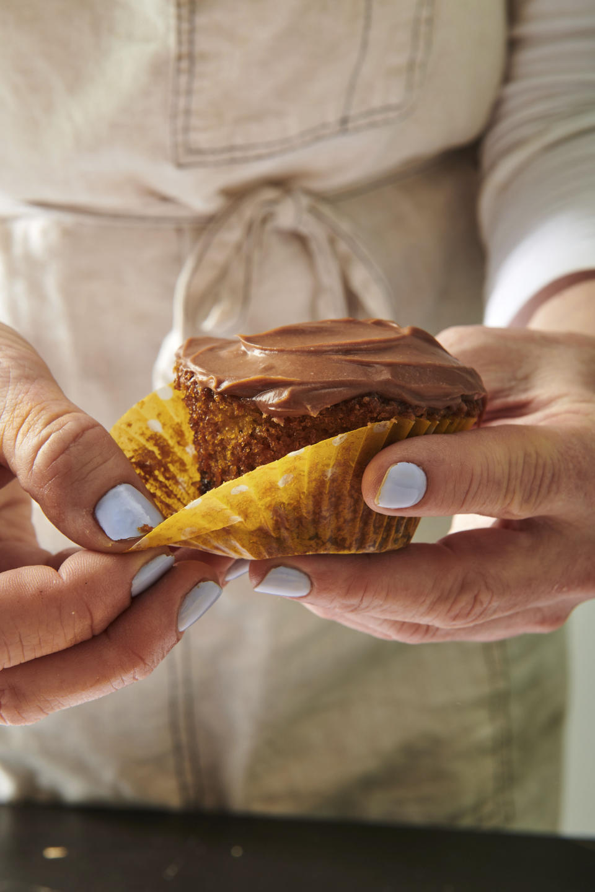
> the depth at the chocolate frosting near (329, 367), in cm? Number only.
23.3
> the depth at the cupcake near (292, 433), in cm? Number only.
23.9
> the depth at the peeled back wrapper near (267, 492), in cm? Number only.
23.1
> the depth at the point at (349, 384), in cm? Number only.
23.0
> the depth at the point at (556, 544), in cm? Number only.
27.5
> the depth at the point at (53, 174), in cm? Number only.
32.3
